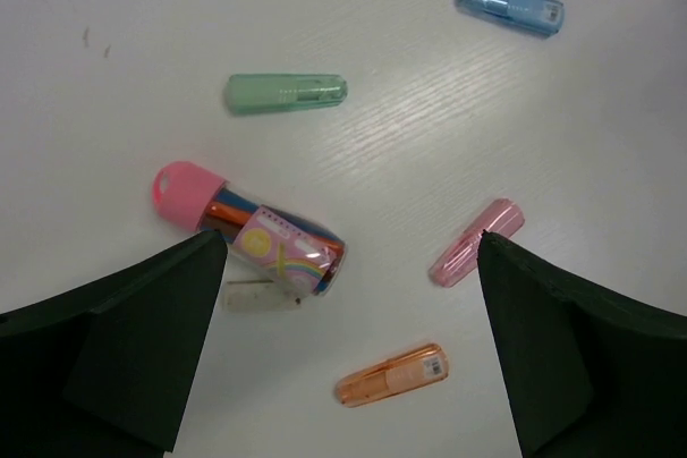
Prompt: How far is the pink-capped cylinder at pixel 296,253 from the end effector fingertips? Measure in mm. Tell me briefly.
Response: Approximately 142 mm.

